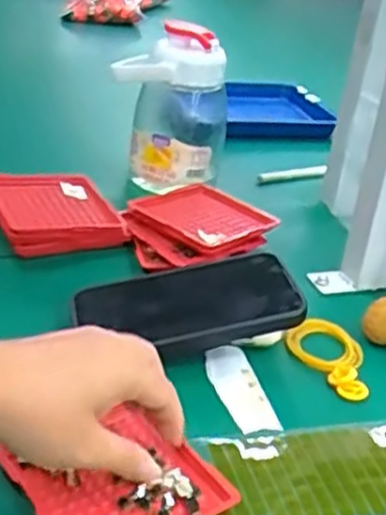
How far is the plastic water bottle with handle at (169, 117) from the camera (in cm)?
72.3
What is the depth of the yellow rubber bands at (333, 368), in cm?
52.6
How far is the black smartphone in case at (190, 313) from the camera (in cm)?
52.3
